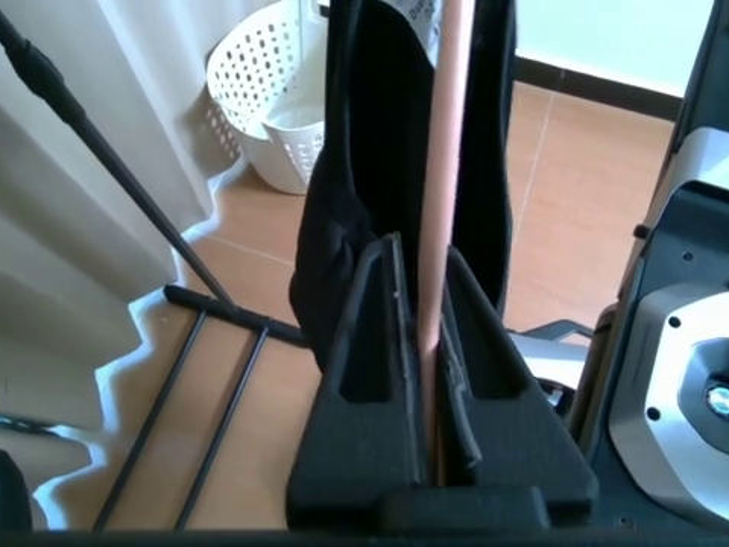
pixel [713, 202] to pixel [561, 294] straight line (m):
0.9
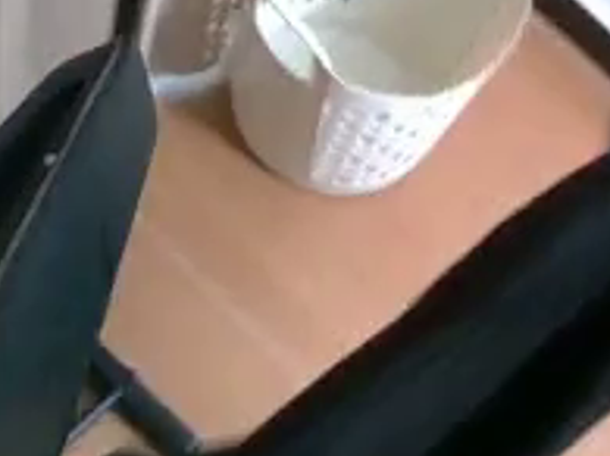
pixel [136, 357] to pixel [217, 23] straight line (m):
0.5
